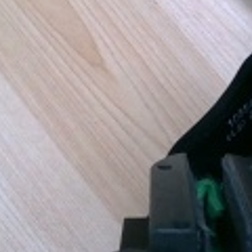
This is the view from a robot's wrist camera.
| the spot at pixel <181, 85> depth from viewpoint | 20.8cm. |
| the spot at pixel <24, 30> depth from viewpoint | 22.7cm. |
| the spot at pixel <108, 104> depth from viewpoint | 21.1cm. |
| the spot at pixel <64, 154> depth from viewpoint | 20.9cm. |
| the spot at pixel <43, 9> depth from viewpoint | 22.8cm. |
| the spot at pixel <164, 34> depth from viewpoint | 21.5cm. |
